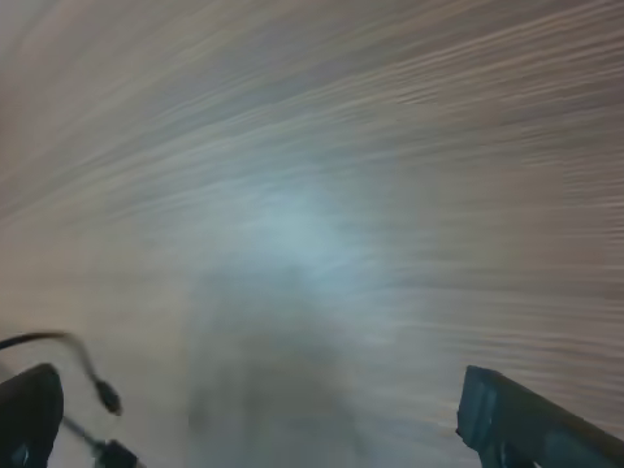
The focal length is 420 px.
If I'm looking through this camera, how far away is point (421, 354)? Roughly is fine.
Close to 7 inches.
how far away is point (294, 429) from the camera in this shot
Roughly is fine.
It's roughly 8 inches from the lens.
How far from point (168, 339) is point (460, 131)? Roughly is fine.
Close to 8 inches.
Is point (438, 365) nearer than 10 inches to the camera or not?
yes
How much more remote from the camera is point (168, 339) than point (545, 323)? Roughly is fine.
5 inches, approximately.
